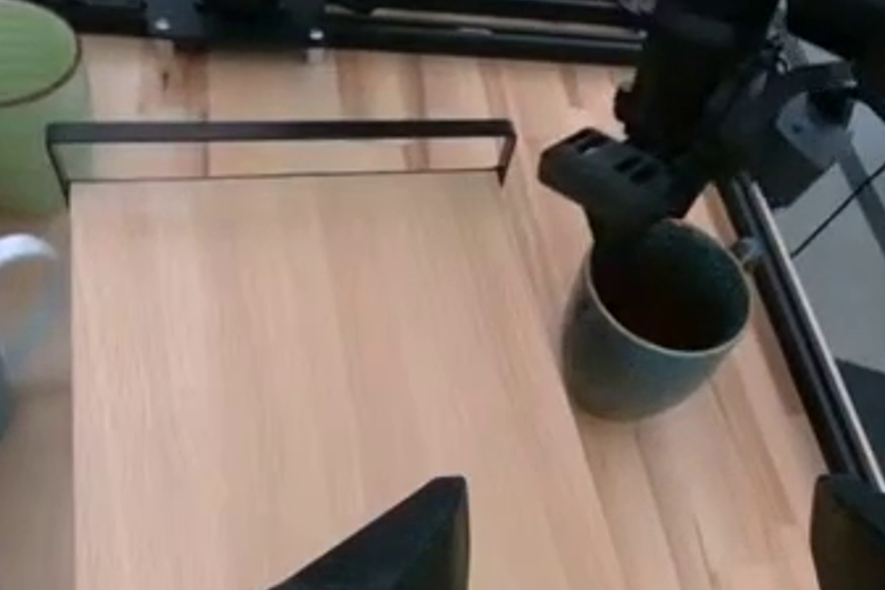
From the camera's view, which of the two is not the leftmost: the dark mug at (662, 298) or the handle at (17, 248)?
the dark mug

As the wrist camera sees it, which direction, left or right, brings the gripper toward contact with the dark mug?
right

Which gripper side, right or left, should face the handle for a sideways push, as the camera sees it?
left

